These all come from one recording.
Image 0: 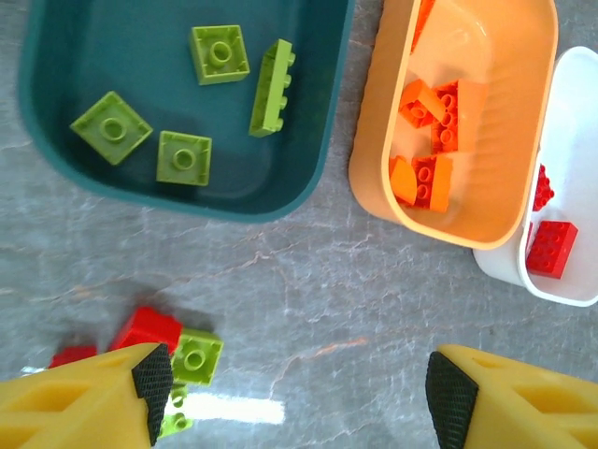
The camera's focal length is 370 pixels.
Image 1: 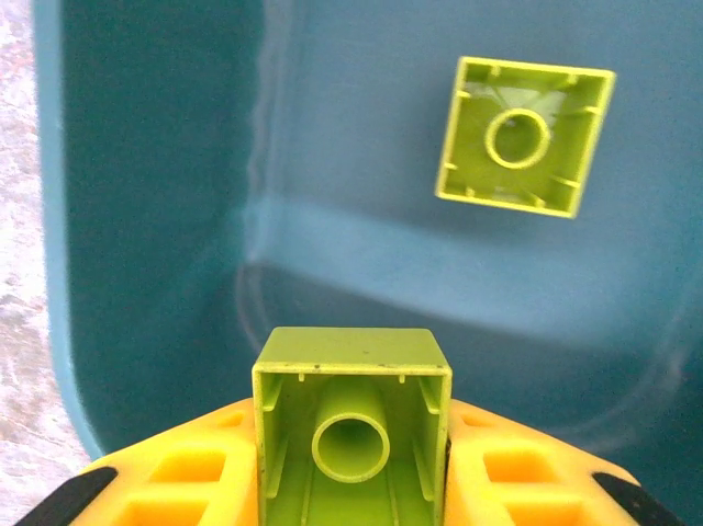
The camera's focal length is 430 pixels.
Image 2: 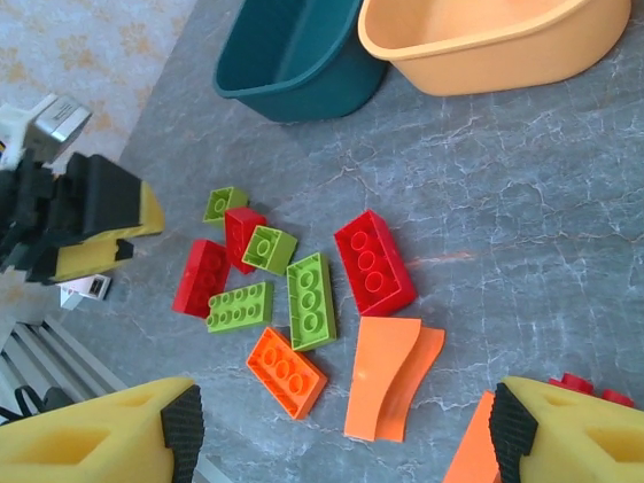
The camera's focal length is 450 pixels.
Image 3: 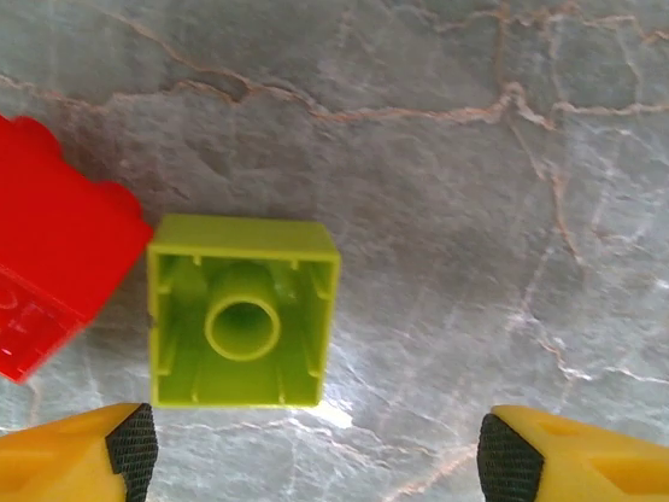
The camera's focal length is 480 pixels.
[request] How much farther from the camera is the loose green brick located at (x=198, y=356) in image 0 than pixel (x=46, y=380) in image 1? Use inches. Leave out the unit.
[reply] 2.7
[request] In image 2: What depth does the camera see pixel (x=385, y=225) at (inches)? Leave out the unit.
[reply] 11.7
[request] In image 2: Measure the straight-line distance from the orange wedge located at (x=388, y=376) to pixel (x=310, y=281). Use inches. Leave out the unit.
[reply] 4.3
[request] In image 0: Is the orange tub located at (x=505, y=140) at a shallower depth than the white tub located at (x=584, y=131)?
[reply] Yes.
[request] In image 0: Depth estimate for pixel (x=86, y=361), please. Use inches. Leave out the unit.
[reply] 3.0
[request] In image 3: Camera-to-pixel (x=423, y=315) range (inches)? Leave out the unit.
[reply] 4.5
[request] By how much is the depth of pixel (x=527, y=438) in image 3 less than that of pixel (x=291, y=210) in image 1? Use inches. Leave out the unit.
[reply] 2.4
